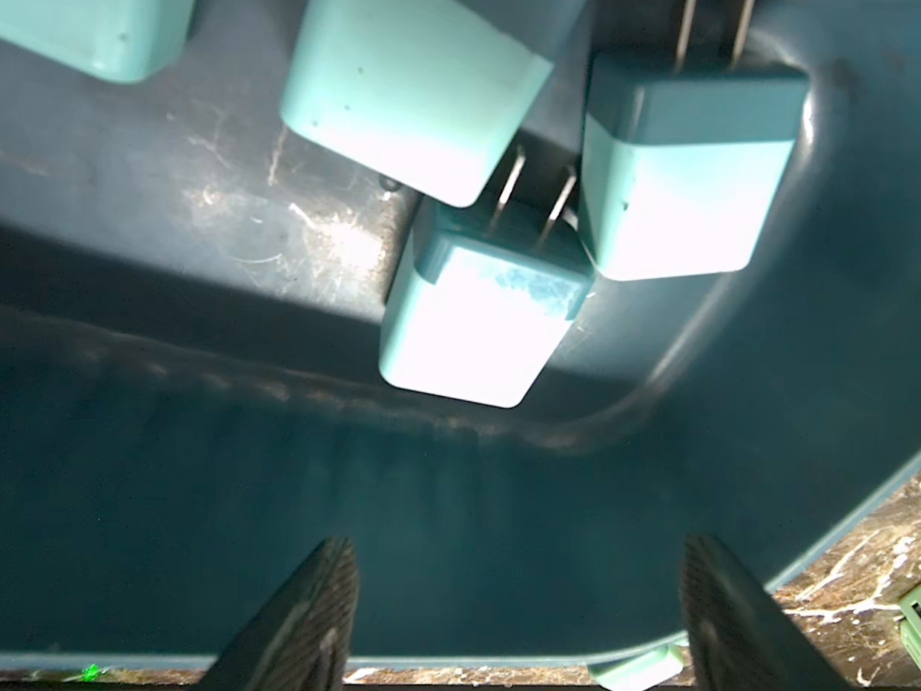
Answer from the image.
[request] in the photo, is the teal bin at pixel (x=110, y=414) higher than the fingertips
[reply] yes
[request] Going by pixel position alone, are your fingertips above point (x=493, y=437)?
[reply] no
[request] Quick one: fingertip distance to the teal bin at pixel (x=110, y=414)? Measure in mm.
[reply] 103 mm
